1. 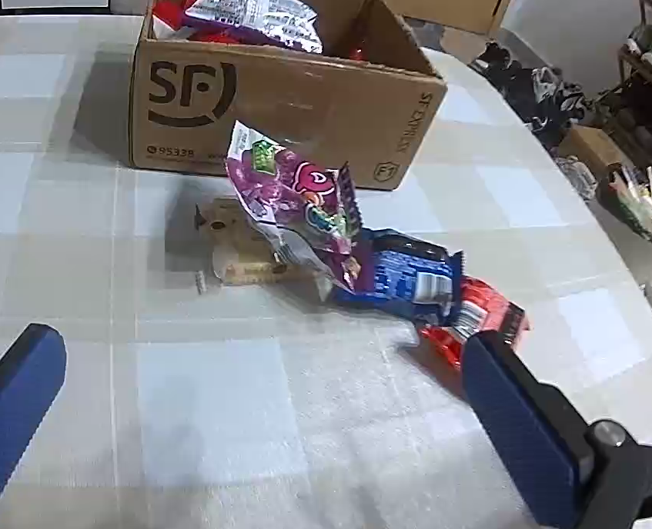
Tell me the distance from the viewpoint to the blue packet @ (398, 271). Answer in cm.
31.8 cm.
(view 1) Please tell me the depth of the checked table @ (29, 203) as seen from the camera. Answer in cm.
31.5 cm.
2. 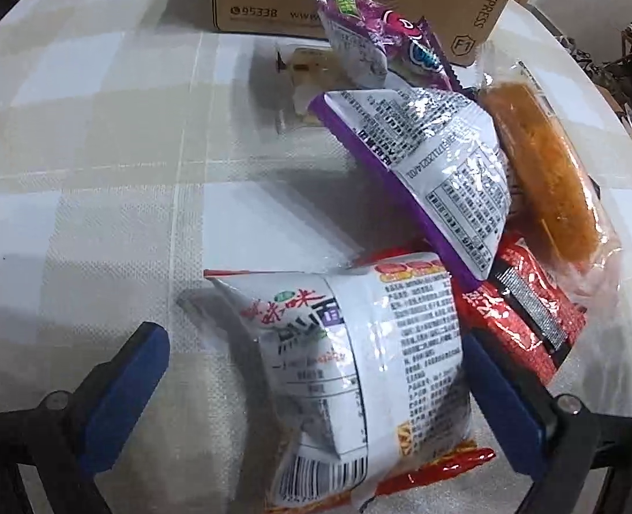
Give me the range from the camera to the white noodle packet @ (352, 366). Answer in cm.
9.2 cm.
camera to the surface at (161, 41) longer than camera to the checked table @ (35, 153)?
Yes.
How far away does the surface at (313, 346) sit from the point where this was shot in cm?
9.2 cm.
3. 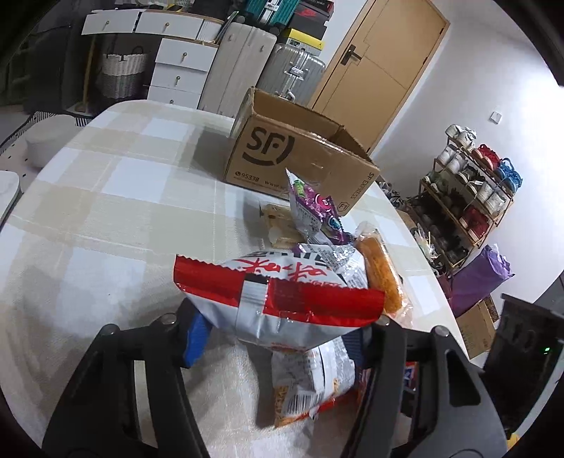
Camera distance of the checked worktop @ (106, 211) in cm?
17.6 cm.
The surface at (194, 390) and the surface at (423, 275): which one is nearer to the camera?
The surface at (194, 390).
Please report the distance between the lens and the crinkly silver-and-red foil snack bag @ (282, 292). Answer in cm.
8.6 cm.
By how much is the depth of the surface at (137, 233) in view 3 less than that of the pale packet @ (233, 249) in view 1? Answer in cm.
14.9 cm.
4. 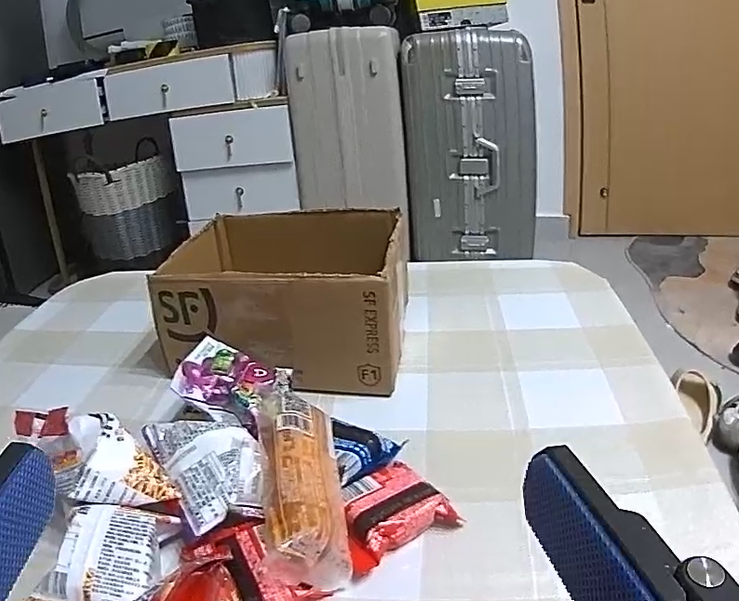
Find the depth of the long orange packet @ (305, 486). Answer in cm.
30.1 cm.
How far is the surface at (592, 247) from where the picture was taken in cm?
232.0 cm.
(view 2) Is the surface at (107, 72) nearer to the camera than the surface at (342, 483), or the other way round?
The surface at (342, 483).
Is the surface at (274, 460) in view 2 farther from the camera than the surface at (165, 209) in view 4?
No.
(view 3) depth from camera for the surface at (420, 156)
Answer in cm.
227.2 cm.
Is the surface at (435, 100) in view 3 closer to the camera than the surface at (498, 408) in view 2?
No.
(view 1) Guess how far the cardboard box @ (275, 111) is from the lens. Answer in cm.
34.0 cm.
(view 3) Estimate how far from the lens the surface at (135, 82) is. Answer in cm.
113.9 cm.
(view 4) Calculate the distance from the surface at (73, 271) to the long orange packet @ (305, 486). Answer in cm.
229.2 cm.
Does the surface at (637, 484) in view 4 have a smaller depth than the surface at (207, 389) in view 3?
No.
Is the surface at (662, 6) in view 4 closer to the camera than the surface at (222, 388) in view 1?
No.
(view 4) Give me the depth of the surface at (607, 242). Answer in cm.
237.8 cm.
